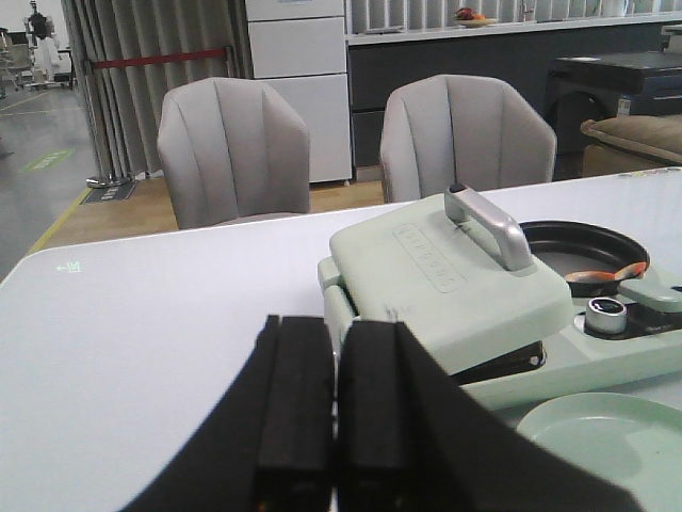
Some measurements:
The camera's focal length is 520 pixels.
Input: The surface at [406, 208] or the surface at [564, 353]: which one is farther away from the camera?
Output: the surface at [406, 208]
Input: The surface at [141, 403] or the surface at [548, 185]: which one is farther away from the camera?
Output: the surface at [548, 185]
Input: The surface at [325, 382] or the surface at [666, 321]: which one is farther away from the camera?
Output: the surface at [666, 321]
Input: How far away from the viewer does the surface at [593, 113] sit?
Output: 210.1 cm
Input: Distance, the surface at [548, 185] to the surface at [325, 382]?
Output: 103.3 cm
